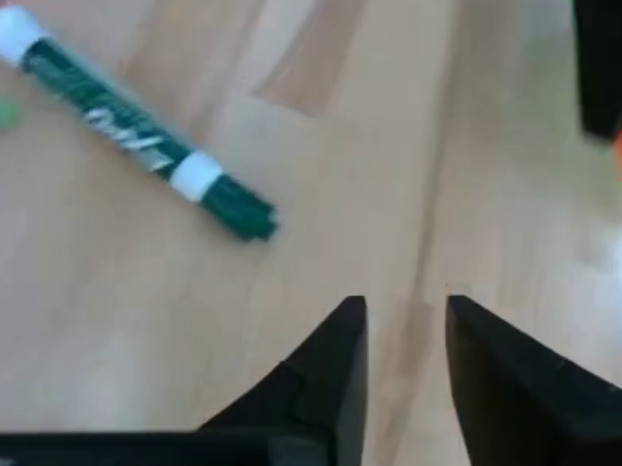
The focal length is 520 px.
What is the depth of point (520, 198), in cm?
25.7
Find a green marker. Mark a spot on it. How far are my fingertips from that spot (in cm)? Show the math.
Where the fingertips would meet: pixel (416, 321), depth ≈ 10.9 cm
Green marker: pixel (16, 40), depth ≈ 17.5 cm
Ahead = object depth - fingertip depth = 17.5 - 10.9 = 6.6 cm
Right of the fingertips ≈ -13.0 cm
Down from the fingertips ≈ -8.4 cm
Total distance = sqrt(ahead^2 + right^2 + down^2) = sqrt(6.6^2 + (-13.0)^2 + (-8.4)^2) = 16.8 cm
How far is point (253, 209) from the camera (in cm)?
18.9
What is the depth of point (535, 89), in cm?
28.5
